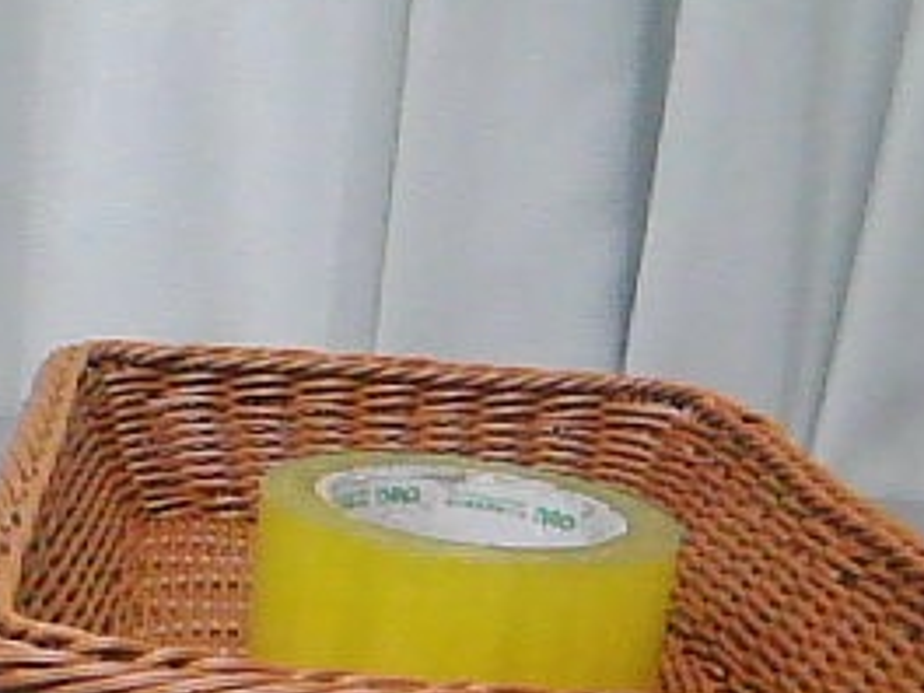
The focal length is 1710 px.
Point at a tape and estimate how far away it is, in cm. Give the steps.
Location: (446, 568)
Opposite edges: (255, 550), (670, 590)
Size in the image = sqrt((670 - 255)**2 + (590 - 550)**2) = 417 px
Actual size ~ 10.4 cm
Depth = focal length * actual size / size in the image = 1710 * 10.4 / 417 = 42.6 cm
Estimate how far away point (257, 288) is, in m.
0.777
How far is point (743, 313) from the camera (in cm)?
78.6
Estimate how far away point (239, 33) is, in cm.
74.1
